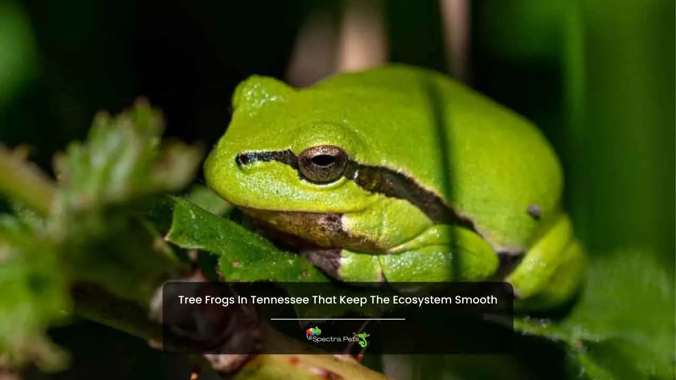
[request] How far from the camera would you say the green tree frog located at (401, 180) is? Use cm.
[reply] 10.8cm.
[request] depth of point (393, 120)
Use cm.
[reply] 10.7cm.
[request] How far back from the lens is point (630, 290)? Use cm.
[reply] 11.7cm.
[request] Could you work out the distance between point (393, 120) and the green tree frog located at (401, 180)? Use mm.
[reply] 6mm.
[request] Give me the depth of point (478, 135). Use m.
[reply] 0.110m.
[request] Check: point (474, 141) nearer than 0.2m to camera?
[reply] Yes.
